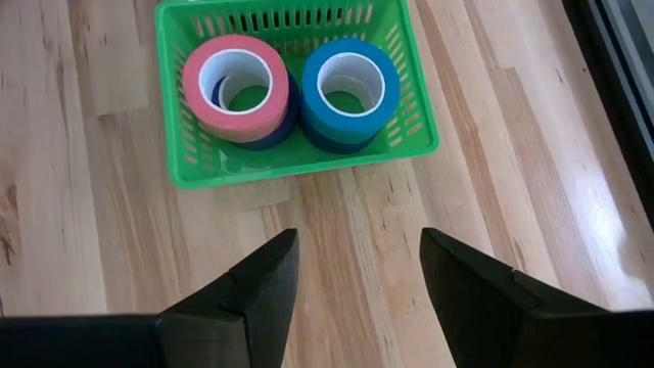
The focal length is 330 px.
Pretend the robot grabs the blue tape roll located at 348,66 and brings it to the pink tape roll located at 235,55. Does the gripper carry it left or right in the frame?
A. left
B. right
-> A
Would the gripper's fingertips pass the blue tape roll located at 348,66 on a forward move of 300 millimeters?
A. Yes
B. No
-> A
